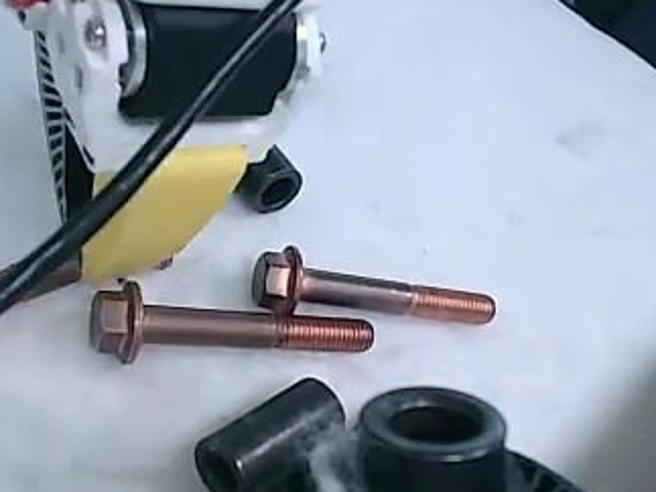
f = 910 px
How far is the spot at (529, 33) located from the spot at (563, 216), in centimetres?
approximately 13.0 cm
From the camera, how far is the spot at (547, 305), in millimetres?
approximately 296 mm
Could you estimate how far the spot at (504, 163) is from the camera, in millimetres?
approximately 349 mm
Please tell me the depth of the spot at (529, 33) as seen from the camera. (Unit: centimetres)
approximately 43.0 cm
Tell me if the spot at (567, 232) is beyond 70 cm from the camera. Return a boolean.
false
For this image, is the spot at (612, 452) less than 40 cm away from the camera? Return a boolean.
true
